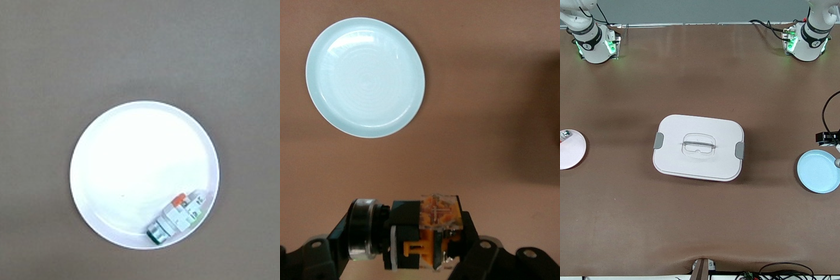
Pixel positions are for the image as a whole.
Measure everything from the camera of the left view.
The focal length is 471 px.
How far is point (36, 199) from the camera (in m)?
0.602
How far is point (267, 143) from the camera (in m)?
0.590
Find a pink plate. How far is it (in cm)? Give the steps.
Pixel: (144, 172)
Edges: (69, 175), (219, 175)
Size in pixels = 219 − 69 = 150 px
Physical size ≈ 18.7 cm
Depth = focal length × physical size / size in pixels = 471 × 18.7 / 150 = 58.7 cm
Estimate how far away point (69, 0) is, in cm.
57.3
